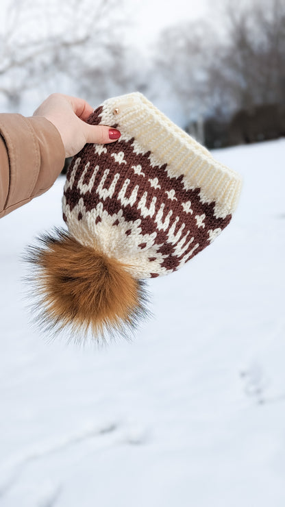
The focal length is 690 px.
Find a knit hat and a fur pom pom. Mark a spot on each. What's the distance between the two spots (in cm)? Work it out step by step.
Knit hat: pixel (130, 218), depth ~ 84.5 cm
Fur pom pom: pixel (83, 288), depth ~ 86.9 cm
Offset in the image plane ~ 10.5 cm
Depth offset = 86.9 - 84.5 = 2.4 cm
Distance = sqrt(offset in the image plane**2 + depth offset**2) = sqrt(10.5**2 + 2.4**2) = 10.8 cm
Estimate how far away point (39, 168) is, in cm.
80.9
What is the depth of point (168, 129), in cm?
83.2
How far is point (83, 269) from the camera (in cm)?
86.8
